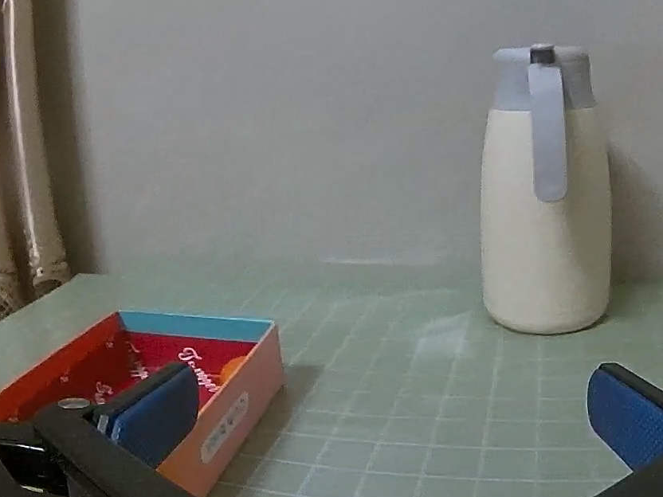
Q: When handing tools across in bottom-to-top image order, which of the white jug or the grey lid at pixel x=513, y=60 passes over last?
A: The grey lid.
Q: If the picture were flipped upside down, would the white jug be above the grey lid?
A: Yes.
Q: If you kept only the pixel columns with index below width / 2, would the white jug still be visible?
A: No.
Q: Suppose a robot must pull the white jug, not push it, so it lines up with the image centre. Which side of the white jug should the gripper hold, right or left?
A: Left.
